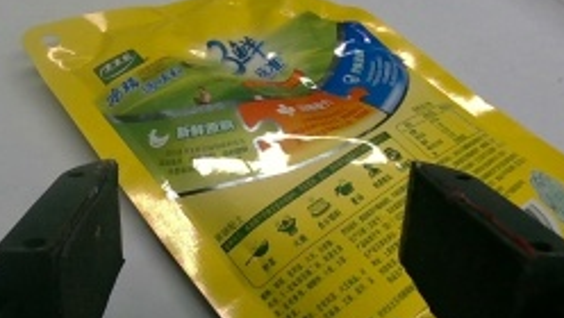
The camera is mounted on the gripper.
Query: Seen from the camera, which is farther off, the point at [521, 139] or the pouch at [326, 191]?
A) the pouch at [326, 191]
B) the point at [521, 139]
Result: B)
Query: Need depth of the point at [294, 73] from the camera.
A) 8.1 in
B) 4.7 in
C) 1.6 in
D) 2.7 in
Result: A)
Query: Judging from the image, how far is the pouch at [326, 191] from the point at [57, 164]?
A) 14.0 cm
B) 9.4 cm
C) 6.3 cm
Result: B)
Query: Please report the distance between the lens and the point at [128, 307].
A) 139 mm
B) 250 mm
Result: A)
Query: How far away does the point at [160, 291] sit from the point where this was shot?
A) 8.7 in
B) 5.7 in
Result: B)
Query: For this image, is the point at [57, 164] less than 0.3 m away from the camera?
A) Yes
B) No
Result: A)
